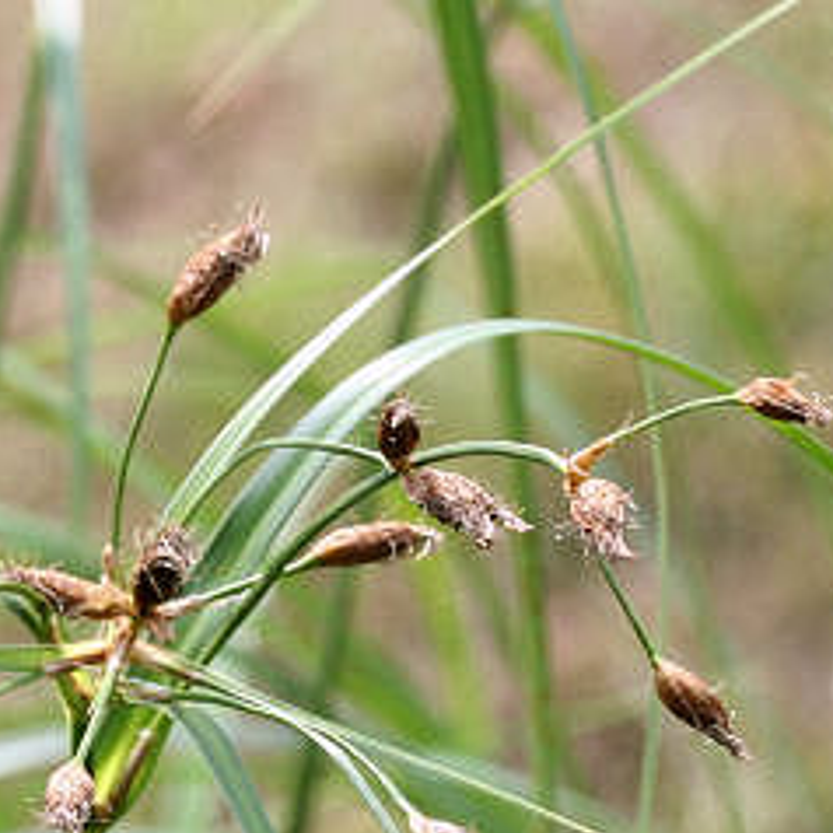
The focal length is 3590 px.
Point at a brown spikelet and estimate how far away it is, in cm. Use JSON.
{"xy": [372, 544], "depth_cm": 24.5}
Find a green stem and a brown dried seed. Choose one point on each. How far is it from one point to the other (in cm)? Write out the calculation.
Green stem: at (134, 432), depth ≈ 23.7 cm
Brown dried seed: at (463, 505), depth ≈ 23.9 cm
Gap in the image plane ≈ 2.2 cm
Depth gap = 23.9 − 23.7 = 0.2 cm
Total distance = √(gap in the image plane² + depth gap²) = √(2.2² + 0.2²) = 2.2 cm
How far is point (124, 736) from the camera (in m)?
0.25
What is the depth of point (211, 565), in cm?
25.3
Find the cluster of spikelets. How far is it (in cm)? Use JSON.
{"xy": [145, 642], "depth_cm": 24.4}
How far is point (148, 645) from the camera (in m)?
0.24
